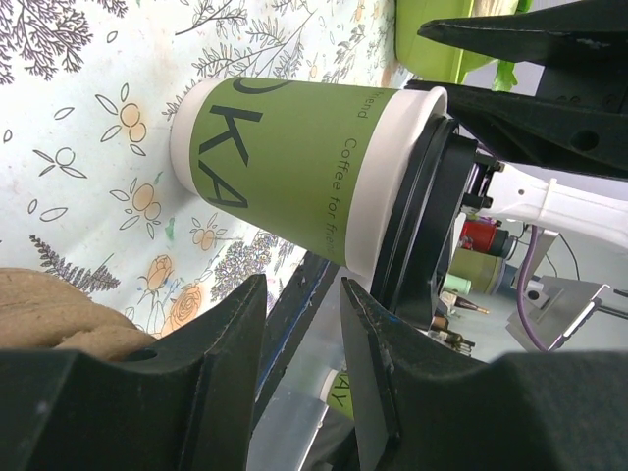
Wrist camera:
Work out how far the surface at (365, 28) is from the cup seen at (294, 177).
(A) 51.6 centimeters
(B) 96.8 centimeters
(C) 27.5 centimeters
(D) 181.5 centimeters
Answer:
C
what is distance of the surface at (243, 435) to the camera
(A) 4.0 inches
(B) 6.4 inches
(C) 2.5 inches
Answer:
A
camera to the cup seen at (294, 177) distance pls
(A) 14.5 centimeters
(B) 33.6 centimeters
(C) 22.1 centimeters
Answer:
A
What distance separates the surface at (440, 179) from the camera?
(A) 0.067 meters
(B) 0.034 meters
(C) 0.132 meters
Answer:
C
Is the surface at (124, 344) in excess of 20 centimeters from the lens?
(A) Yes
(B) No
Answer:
B
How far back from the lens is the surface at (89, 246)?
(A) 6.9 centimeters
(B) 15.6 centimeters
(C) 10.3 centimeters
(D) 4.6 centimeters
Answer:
B
